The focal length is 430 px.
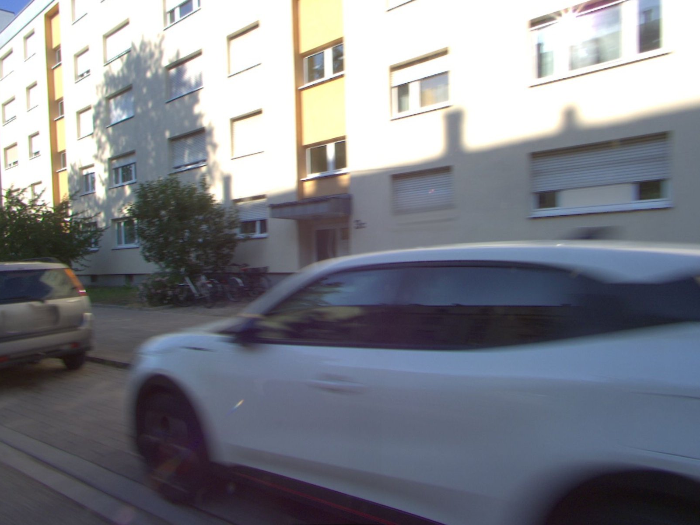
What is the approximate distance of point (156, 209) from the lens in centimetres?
1288

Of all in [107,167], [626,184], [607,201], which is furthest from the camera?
[107,167]

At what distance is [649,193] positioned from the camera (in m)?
8.69

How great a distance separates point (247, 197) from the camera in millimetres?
14926

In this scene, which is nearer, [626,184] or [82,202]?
[626,184]

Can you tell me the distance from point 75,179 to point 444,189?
808 inches

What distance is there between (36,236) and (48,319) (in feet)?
49.1

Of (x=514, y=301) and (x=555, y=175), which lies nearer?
(x=514, y=301)

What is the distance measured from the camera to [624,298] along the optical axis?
1.55 m

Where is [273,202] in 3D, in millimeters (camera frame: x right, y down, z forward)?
(-2533, -1898, 14081)

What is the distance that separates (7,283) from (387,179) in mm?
8463

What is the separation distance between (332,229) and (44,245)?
12395 millimetres

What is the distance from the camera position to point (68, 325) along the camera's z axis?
18.4 feet

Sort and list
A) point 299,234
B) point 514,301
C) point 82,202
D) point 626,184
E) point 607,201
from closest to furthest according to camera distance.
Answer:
point 514,301, point 626,184, point 607,201, point 299,234, point 82,202

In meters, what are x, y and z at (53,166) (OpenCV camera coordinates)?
(-16.73, -5.22, 23.98)

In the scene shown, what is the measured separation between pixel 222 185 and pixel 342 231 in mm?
5189

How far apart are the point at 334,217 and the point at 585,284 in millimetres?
11779

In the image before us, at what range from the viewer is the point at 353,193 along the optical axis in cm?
1224

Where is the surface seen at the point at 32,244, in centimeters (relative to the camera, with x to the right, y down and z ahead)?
(-1290, -68, 1723)

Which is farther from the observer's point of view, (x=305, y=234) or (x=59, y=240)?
(x=59, y=240)

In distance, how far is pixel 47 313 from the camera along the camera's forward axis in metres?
5.43

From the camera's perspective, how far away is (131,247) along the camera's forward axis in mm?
19316

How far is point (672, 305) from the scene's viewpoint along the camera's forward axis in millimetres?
1494
